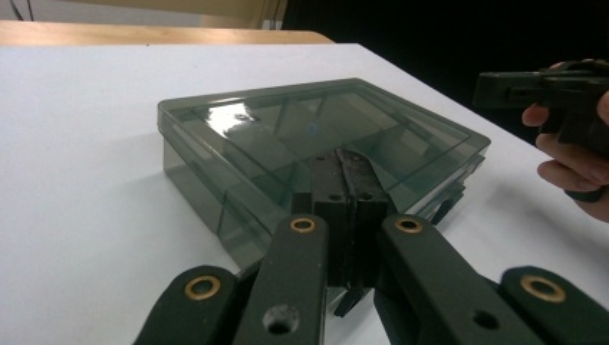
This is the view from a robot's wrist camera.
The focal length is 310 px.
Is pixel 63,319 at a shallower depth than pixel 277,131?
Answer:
Yes
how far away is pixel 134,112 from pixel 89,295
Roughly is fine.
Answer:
~145 millimetres
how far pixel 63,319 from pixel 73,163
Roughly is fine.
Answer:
~94 millimetres
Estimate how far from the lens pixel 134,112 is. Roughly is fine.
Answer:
~232 millimetres
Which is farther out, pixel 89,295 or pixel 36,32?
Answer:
Pixel 36,32
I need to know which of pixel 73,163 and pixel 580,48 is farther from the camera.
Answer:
Pixel 580,48
